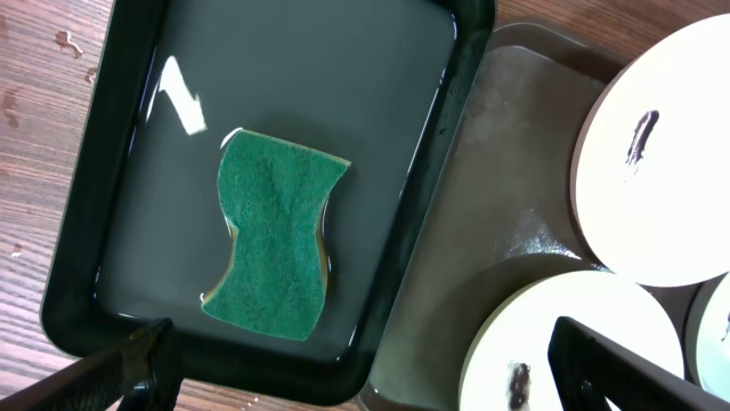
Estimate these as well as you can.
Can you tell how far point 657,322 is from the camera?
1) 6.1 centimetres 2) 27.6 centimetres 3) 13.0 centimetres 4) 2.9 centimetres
2
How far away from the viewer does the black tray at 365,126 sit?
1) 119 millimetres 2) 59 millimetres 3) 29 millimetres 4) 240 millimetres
4
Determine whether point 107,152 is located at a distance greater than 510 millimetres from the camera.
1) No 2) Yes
1
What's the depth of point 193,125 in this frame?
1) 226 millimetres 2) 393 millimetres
1
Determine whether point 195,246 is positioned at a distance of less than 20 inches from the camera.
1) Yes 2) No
1
